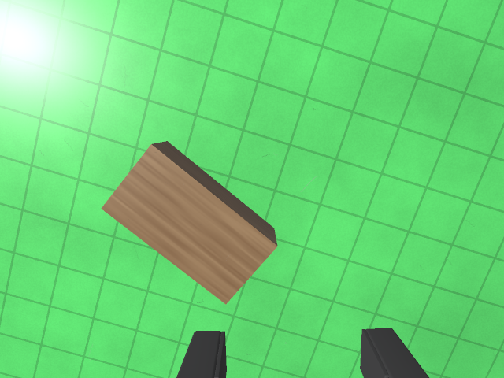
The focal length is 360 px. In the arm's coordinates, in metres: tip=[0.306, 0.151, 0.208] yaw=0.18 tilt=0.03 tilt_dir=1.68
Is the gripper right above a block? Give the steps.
Block: pixel (192, 220)
Going straight down, the gripper lands at: (271, 225)
Error right in the picture ≈ -0.037 m
Error up in the picture ≈ 0.012 m
Picture right, in the arm's axes = (cos(yaw), sin(yaw)) = (cos(0.18), sin(0.18)) = (0.984, 0.179)
Picture up, in the arm's axes = (-sin(yaw), cos(yaw)) = (-0.179, 0.984)
Move = error right × picture right + error up × picture up = -0.037 × (0.984, 0.179) + 0.012 × (-0.179, 0.984) = (-0.039, 0.005) m
Goal = tip + move = (0.306, 0.151) + (-0.039, 0.005) = (0.267, 0.156) m
Distance to move = √((-0.039)² + 0.005²) = 0.039 m
Lined up (within 0.02 m)? 0.039 ≥ 0.02, so no
